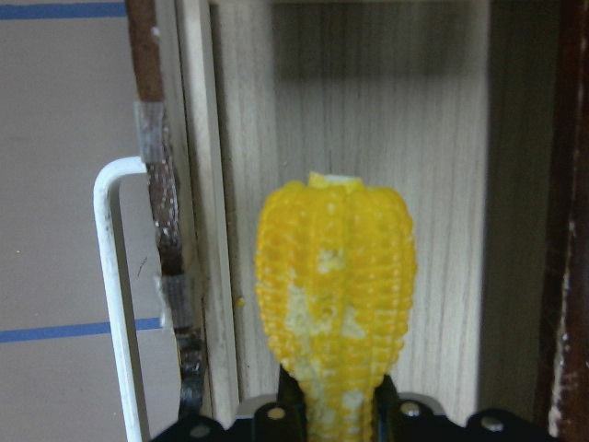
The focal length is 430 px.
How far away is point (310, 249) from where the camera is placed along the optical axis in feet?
0.368

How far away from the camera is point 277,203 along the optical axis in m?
0.119

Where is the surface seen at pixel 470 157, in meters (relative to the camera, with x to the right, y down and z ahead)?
(0.080, -0.030, 0.204)

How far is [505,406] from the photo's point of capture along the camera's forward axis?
0.229 m

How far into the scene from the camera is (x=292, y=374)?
4.83 inches

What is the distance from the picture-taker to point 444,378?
0.233 m

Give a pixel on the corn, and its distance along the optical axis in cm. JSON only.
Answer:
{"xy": [336, 284], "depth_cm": 11.3}

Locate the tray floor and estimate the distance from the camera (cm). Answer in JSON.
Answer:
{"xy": [405, 139], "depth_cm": 20.1}

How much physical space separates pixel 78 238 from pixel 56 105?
0.344ft

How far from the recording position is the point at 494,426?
10.4 centimetres

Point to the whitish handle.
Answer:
(111,295)

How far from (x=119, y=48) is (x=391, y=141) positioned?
23.0 centimetres

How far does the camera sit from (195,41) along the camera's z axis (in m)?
0.143

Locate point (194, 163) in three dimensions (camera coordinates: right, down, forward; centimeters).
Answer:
(-3.8, -2.0, 15.2)

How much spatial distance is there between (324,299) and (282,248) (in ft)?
0.058

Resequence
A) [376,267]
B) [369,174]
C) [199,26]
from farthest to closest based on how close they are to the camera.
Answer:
[369,174] > [199,26] > [376,267]

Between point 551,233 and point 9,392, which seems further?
point 9,392

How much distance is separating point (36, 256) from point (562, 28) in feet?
1.237

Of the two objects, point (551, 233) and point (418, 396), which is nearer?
point (418, 396)

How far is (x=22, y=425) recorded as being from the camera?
38.2 cm
